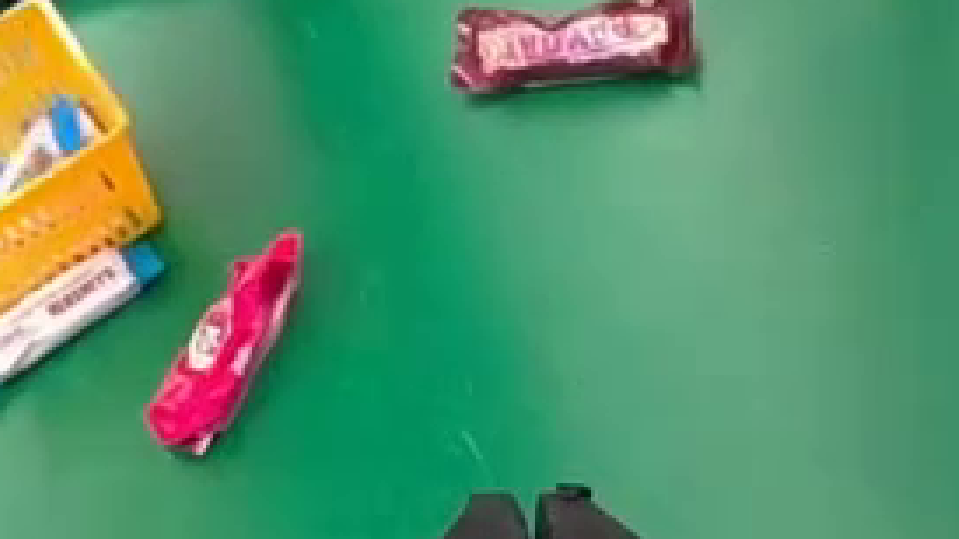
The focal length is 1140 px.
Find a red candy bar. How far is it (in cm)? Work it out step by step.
Position in the image: (631, 36)
Opposite edges: (456, 48), (692, 23)
Span in pixels = sqrt((692 - 456)^2 + (48 - 23)^2) = 237 px
Actual span: about 9.7 cm
Distance from the camera = focal length * actual span / span in pixels = 1140 * 9.7 / 237 = 46.7 cm
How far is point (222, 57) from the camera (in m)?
0.564
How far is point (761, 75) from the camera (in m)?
0.431
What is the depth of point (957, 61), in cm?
40.2
